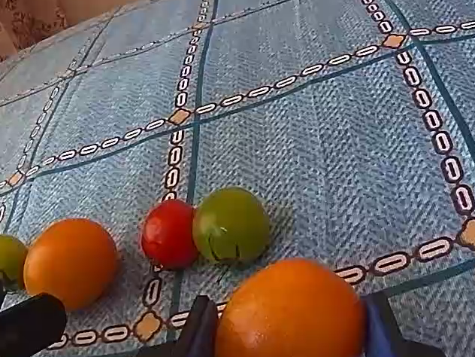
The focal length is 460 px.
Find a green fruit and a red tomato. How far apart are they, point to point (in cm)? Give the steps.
Green fruit: at (229, 220), depth: about 16.0 cm
Red tomato: at (167, 240), depth: about 17.2 cm
Gap across the image: about 2.7 cm
Depth gap = 17.2 - 16.0 = 1.2 cm
Total distance = sqrt(gap across the image^2 + depth gap^2) = sqrt(2.7^2 + 1.2^2) = 3.0 cm
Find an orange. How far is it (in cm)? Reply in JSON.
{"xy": [292, 325], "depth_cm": 10.3}
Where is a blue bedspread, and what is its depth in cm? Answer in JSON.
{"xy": [464, 114], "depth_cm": 19.0}
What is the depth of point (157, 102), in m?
0.272
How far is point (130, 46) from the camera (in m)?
0.359
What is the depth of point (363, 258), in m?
0.159
